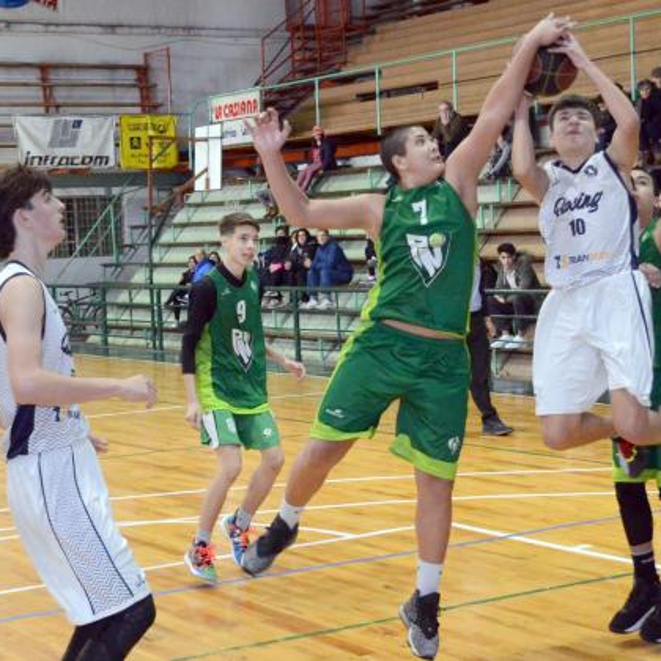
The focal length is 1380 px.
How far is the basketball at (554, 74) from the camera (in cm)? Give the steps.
Endpoints: (528, 73), (577, 73)
True size ≈ 17.9 cm
Apparent size = 577 - 528 = 49 px
Depth = focal length × true size / apparent size = 1380 × 17.9 / 49 = 504.1 cm
